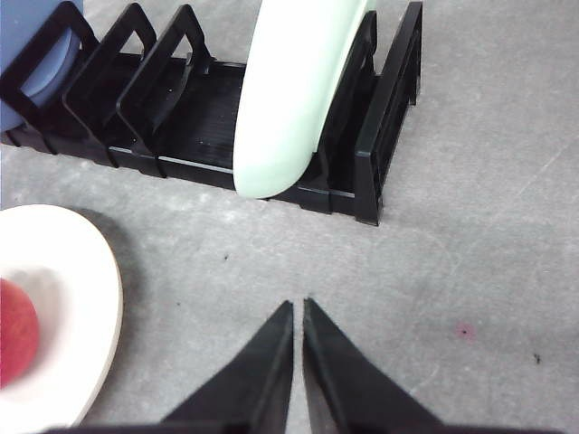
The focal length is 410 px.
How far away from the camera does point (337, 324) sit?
248 mm

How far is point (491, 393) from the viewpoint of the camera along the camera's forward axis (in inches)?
8.42

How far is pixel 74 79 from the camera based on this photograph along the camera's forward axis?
0.289 m

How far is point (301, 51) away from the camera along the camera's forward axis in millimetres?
147

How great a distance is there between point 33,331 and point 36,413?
52 mm

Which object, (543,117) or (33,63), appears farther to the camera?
(33,63)

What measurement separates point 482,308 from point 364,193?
3.70 inches

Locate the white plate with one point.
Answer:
(76,270)

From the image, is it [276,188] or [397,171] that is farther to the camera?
[397,171]

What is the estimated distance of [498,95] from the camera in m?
0.300

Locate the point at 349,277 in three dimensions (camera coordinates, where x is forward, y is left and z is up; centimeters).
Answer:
(26.0, -3.3, -3.9)

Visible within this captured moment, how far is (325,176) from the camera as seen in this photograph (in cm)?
25.3

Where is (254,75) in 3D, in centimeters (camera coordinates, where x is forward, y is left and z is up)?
(14.6, 1.5, 5.0)

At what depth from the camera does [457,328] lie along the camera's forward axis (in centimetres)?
23.2

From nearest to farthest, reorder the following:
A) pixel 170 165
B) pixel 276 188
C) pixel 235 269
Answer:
pixel 276 188, pixel 235 269, pixel 170 165

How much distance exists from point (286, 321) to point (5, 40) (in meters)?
0.341

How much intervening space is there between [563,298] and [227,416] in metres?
0.225

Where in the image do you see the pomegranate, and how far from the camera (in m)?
[16, 329], 0.254 m

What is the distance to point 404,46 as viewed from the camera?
0.237 m
